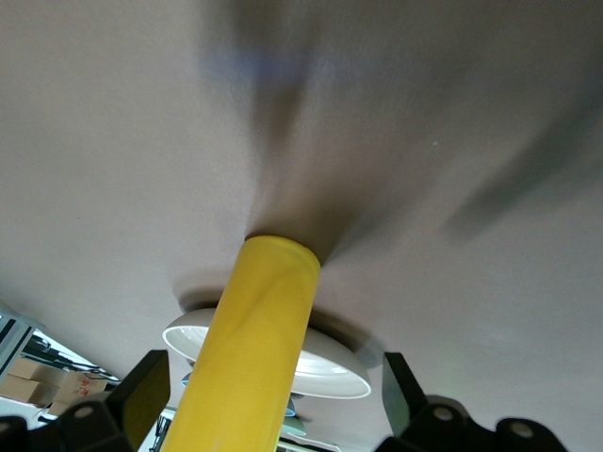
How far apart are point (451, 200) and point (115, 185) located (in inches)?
6.49

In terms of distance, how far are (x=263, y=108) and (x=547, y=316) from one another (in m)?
0.190

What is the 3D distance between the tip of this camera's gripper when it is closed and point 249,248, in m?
0.062

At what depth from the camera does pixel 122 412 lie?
113mm

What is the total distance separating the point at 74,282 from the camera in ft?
1.174

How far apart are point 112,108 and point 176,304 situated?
233 millimetres

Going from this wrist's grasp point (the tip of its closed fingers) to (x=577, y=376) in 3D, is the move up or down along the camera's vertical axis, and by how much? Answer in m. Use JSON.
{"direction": "down", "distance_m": 0.048}

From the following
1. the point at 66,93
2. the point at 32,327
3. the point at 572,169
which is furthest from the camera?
the point at 32,327

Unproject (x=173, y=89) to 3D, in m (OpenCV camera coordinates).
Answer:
(-0.046, -0.049, 0.129)

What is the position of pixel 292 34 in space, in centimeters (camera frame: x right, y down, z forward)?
(-0.3, -5.4, 10.2)

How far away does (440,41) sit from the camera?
9.4 centimetres

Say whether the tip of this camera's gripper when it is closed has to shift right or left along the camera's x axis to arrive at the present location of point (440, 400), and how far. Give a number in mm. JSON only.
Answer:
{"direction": "right", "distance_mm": 54}

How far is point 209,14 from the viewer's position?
103 mm

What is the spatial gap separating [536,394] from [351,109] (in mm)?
331

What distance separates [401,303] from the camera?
0.229 meters

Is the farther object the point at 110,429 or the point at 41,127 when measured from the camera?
the point at 41,127

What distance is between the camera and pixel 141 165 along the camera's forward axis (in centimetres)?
17.1

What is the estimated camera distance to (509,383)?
31.0 centimetres

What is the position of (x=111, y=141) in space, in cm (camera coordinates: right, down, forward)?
(-8.6, -3.8, 16.2)

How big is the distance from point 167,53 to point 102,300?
352 millimetres

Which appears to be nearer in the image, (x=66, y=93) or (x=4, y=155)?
(x=66, y=93)

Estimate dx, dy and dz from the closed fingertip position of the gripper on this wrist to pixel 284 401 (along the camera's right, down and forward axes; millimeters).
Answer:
(2, 21, 5)

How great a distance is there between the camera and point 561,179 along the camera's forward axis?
122mm

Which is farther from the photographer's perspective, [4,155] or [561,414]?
[561,414]

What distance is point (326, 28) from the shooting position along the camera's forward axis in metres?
0.099

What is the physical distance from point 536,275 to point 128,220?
8.84 inches

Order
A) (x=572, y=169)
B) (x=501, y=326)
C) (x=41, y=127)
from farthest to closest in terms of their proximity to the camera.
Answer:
1. (x=501, y=326)
2. (x=41, y=127)
3. (x=572, y=169)
